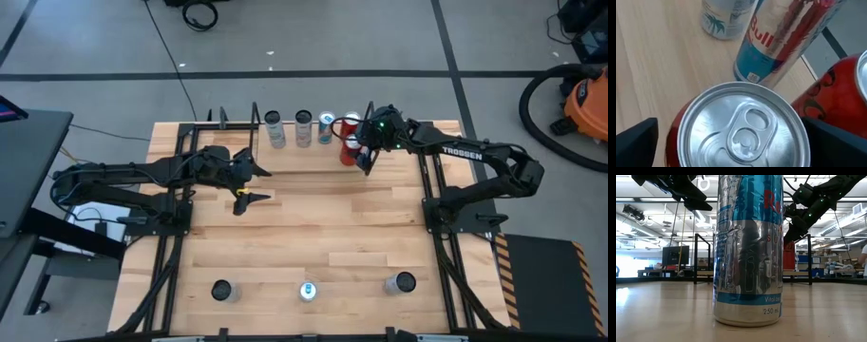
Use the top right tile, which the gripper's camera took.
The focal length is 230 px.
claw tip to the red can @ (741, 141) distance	0.022 meters
